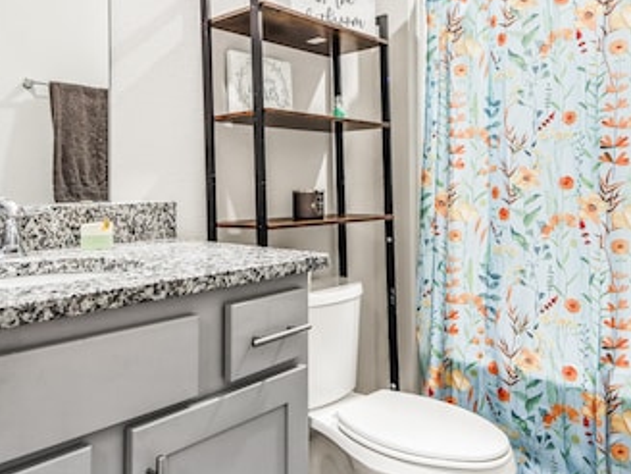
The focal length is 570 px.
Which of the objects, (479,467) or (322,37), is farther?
(322,37)

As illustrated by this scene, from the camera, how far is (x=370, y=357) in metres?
2.26

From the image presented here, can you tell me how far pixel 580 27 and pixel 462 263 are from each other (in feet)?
2.84

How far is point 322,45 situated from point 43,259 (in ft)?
3.94

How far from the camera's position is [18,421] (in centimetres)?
74

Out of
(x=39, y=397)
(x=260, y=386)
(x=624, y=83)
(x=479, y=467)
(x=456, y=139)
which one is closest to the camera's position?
(x=39, y=397)

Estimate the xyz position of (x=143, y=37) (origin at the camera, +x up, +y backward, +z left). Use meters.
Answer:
(0.55, -1.49, 0.47)

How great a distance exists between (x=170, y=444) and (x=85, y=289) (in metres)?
0.29

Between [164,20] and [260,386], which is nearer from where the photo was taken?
[260,386]

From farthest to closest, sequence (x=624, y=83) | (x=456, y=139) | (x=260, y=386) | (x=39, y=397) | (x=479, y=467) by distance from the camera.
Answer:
(x=456, y=139) > (x=624, y=83) > (x=479, y=467) > (x=260, y=386) > (x=39, y=397)

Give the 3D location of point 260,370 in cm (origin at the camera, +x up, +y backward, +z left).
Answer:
(-25, -109, 10)

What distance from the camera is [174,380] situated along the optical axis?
92cm

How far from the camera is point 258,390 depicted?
108 centimetres

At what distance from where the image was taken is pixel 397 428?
1.52 meters

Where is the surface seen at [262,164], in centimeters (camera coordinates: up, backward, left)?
(20, -155, 15)

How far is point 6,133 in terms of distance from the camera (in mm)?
1273

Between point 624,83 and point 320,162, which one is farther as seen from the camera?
point 320,162

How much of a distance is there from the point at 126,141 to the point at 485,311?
1.32 metres

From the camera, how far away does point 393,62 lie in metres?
2.18

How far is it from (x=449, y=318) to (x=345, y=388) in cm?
52

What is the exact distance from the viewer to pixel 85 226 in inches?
53.3

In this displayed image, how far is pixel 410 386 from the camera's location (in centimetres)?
223

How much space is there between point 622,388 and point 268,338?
126 cm
